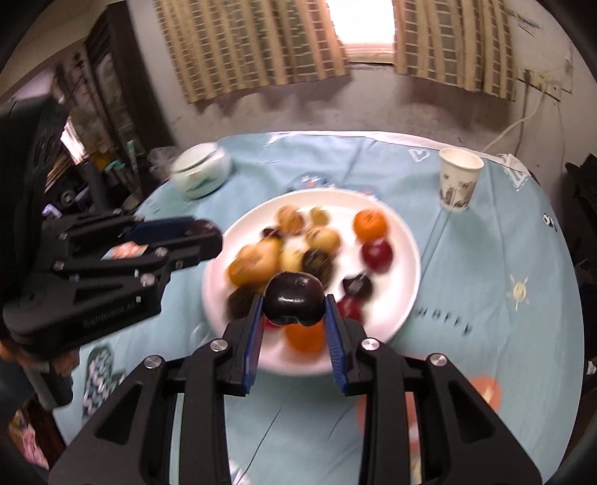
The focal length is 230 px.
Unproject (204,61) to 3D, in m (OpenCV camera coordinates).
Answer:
(-0.431, -0.862, 0.764)

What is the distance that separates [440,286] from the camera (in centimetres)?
22.6

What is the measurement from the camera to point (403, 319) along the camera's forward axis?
0.607 ft

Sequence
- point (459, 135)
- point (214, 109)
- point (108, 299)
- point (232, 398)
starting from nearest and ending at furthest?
point (108, 299), point (232, 398), point (459, 135), point (214, 109)

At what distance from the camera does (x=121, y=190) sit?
215.4 cm

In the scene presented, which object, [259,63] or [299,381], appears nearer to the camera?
[299,381]

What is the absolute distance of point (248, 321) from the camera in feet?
0.305

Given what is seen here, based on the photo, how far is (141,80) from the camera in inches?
36.51

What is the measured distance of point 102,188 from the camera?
4.660ft

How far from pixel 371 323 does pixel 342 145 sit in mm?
383

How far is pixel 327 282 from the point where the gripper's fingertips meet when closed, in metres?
0.120

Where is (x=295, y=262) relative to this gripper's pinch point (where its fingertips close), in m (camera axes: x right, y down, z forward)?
(-0.002, -0.016, 0.121)

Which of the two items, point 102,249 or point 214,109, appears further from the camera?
point 214,109

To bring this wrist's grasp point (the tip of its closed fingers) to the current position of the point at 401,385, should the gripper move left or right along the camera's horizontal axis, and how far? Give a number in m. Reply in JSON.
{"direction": "right", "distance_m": 0.030}

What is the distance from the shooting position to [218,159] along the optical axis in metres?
0.437

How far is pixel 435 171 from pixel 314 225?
9.79 inches

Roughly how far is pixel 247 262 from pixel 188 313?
127mm

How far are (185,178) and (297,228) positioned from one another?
0.902ft

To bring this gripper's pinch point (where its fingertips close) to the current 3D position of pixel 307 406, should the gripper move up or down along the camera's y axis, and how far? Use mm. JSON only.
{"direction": "down", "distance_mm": 120}

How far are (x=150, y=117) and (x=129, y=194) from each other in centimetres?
131.7

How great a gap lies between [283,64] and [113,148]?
5.510 ft

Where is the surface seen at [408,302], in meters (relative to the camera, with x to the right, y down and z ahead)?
(0.108, 0.056, 0.197)

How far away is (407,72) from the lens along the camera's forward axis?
1.780 feet

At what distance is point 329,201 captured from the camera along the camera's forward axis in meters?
0.328

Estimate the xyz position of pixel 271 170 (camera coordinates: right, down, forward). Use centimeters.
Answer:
(-4.9, -14.8, 44.2)

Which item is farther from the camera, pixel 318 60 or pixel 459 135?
pixel 459 135

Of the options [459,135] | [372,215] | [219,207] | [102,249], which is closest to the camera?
[102,249]
